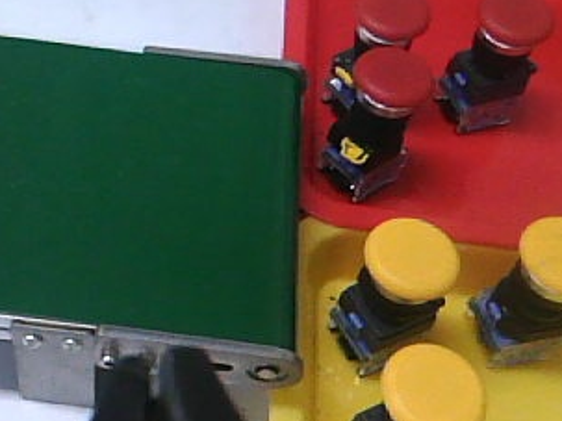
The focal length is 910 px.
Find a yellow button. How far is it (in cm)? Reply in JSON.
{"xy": [433, 392], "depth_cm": 33.3}
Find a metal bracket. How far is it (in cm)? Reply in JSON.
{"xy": [58, 355], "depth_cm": 36.8}
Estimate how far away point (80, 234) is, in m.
0.377
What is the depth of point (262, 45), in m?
0.548
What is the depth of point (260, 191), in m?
0.396
